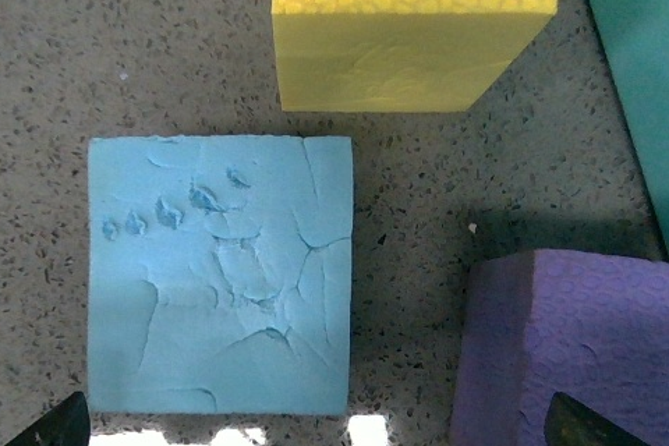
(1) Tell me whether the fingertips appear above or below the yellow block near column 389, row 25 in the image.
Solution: below
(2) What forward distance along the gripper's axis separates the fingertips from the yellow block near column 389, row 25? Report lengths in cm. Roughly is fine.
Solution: 5
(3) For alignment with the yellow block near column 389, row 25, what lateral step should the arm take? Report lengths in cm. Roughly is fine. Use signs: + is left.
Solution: -2
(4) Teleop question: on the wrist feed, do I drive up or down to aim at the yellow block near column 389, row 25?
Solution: up
